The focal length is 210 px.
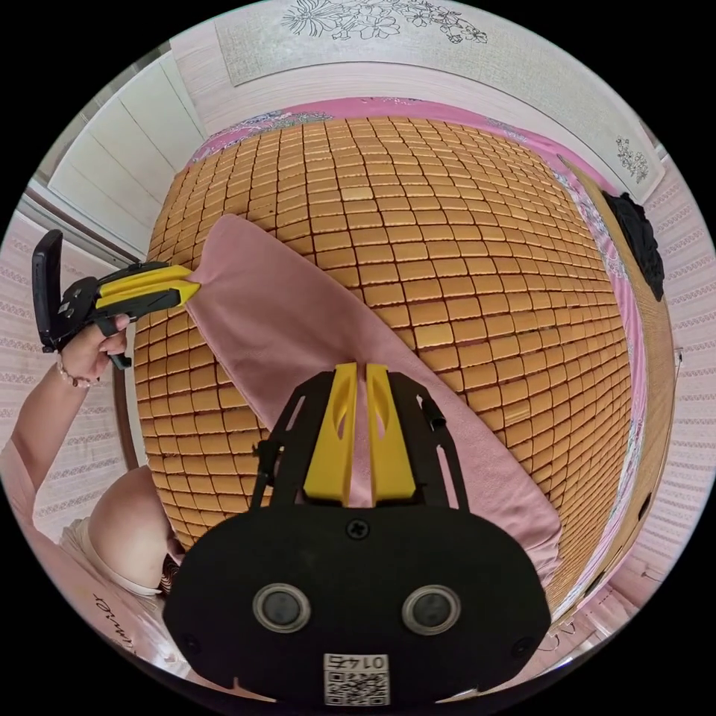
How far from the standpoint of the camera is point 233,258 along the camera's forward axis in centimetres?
15.3

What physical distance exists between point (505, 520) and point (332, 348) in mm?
225

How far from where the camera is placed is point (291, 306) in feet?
0.500

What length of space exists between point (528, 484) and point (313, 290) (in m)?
0.258

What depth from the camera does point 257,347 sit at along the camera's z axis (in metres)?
0.149

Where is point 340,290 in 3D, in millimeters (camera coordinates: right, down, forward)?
(-14, -56, 151)

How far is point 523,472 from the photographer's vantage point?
0.461 ft

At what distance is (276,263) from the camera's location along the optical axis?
0.504 ft

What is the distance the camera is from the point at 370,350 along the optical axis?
148mm

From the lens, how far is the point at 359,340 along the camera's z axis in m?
0.150

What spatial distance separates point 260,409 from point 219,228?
0.183 m

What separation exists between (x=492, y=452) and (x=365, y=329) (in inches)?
5.62

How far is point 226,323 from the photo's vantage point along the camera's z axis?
0.148 meters

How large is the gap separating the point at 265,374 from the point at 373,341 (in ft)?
0.275

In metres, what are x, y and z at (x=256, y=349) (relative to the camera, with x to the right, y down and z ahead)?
(-0.078, -0.012, 0.149)

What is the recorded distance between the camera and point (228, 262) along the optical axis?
0.153m

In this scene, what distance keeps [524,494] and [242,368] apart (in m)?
0.274

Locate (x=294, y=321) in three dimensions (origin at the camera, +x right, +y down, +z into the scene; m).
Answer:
(-0.048, -0.032, 0.152)
